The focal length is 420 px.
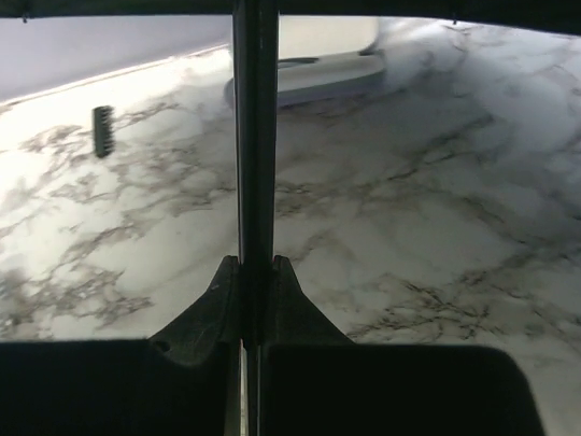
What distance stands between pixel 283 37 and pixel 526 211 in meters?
0.35

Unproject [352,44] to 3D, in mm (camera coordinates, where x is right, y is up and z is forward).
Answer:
(73, 206, 500)

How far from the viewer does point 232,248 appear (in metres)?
0.45

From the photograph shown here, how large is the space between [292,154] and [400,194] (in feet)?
0.42

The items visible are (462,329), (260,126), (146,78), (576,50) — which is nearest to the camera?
(260,126)

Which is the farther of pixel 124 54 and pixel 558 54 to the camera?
pixel 124 54

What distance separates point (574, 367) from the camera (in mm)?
351

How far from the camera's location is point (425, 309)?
39.1 cm

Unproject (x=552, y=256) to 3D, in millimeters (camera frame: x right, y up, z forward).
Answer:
(236, -35, 384)

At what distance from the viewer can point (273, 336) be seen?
0.264ft

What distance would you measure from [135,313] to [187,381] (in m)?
0.44

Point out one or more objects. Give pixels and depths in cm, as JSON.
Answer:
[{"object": "shaft", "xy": [254, 113], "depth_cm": 9.8}]

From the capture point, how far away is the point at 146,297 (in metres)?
0.45

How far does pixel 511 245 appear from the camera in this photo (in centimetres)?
39.4

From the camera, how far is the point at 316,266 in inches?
16.76

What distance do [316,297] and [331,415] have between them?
39.0 cm

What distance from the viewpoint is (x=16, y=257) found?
508mm
